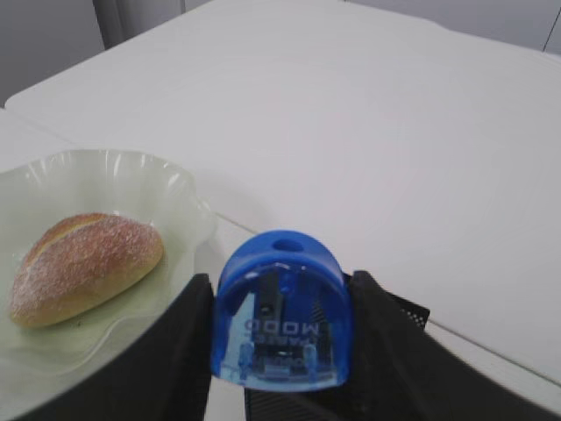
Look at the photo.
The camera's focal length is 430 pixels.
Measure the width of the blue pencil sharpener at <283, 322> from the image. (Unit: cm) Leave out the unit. 3.3
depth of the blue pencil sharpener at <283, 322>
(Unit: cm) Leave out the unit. 10.2
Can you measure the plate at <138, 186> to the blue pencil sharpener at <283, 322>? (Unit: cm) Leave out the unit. 33.7
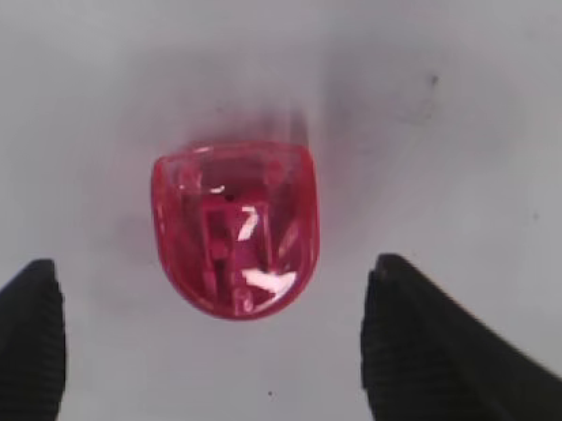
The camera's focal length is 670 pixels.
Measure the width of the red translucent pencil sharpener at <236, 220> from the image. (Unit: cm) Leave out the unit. 3.5
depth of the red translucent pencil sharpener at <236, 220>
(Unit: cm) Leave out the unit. 14.5
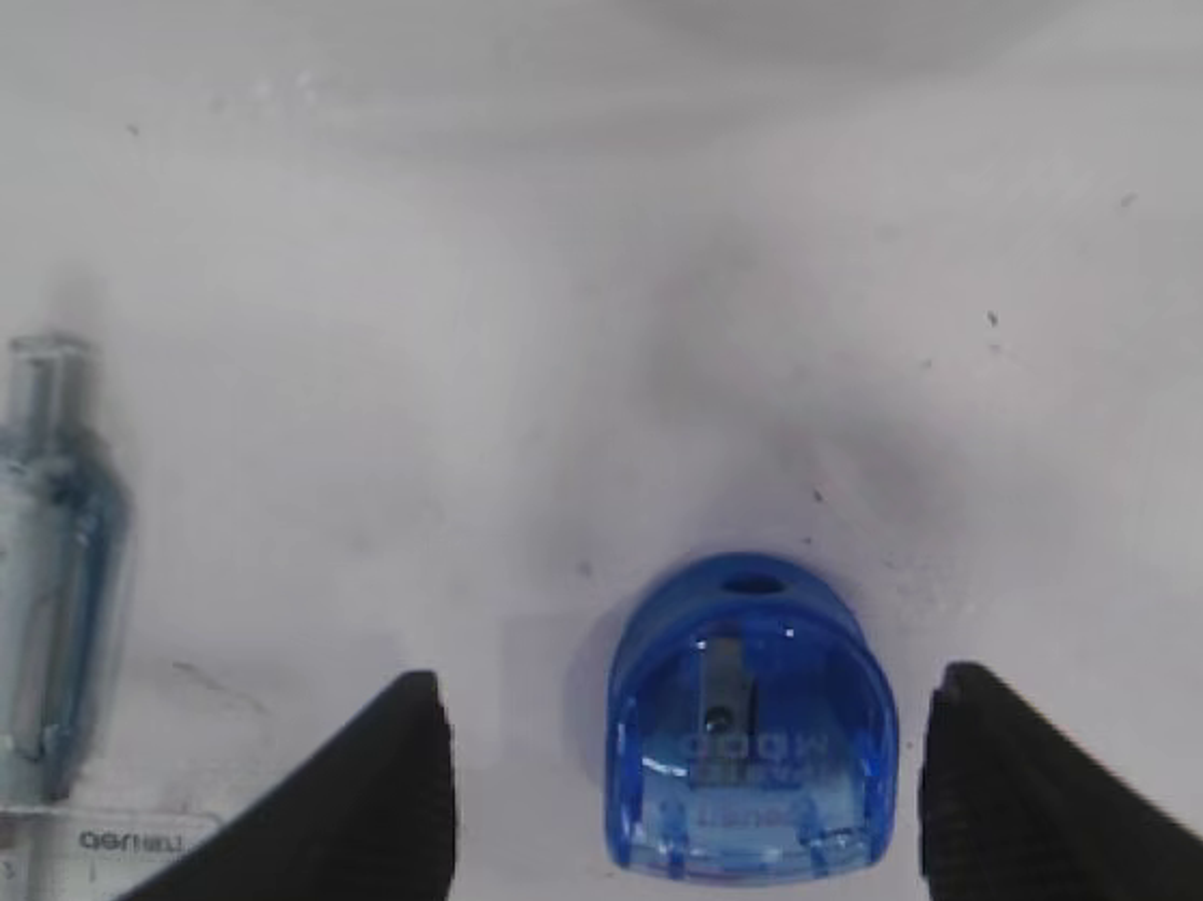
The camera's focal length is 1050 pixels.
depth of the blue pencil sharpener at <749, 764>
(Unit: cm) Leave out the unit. 12.6
